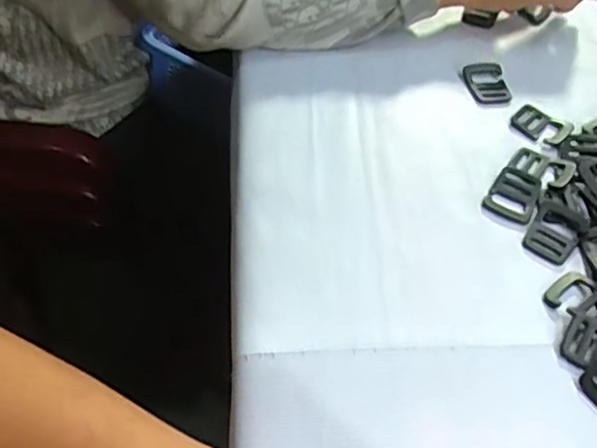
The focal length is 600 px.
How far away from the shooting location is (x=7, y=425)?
0.860ft

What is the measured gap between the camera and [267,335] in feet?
1.132

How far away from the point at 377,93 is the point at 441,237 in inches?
5.79

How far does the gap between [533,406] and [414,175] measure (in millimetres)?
178

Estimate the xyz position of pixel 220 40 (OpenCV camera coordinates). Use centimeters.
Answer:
(-6.3, -15.0, 49.4)

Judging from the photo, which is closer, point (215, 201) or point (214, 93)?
point (214, 93)

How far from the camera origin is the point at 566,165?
434 millimetres

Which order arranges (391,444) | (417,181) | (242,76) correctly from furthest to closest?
(242,76)
(417,181)
(391,444)

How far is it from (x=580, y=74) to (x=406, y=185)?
0.203 m

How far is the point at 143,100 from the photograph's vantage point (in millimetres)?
649

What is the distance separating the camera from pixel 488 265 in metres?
0.387

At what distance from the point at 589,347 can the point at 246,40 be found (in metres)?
0.339

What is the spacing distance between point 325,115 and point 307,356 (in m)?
0.199

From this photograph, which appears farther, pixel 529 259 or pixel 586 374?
pixel 529 259

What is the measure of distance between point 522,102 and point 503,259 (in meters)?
0.154

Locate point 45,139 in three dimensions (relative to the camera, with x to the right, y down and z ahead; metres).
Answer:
(-0.259, -0.086, 0.618)

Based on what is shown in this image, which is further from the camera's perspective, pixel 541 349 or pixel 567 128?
pixel 567 128

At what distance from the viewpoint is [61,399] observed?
27.0 centimetres

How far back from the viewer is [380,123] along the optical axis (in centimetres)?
47.3

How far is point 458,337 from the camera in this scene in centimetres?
35.5

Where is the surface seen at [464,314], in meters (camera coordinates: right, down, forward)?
(0.100, 0.054, 0.365)

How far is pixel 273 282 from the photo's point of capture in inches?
14.63

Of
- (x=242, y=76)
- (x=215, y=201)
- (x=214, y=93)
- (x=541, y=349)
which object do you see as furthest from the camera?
(x=215, y=201)
